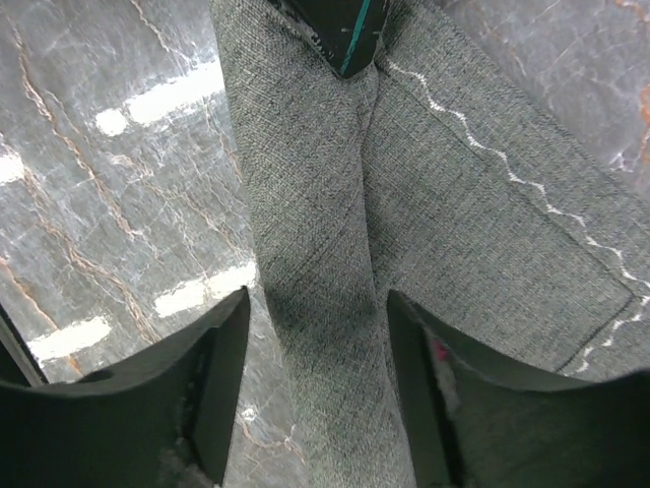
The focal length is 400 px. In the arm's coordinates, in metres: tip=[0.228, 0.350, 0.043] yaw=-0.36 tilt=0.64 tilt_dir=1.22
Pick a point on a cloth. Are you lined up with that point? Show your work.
Cloth: pixel (413, 177)
Spot straight below the gripper: (318, 300)
Offset right in the picture ≈ 0.040 m
Offset up in the picture ≈ 0.043 m
Picture right, in the arm's axes = (cos(yaw), sin(yaw)) = (cos(-0.36), sin(-0.36)) = (0.936, -0.352)
Picture up, in the arm's axes = (-sin(yaw), cos(yaw)) = (0.352, 0.936)
Move = offset right × picture right + offset up × picture up = 0.040 × (0.936, -0.352) + 0.043 × (0.352, 0.936) = (0.053, 0.026) m
New position = tip + move = (0.228, 0.350) + (0.053, 0.026) = (0.281, 0.376) m
Length of the move = √(0.053² + 0.026²) = 0.059 m
Lined up (within 0.02 m)? 0.059 ≥ 0.02, so no
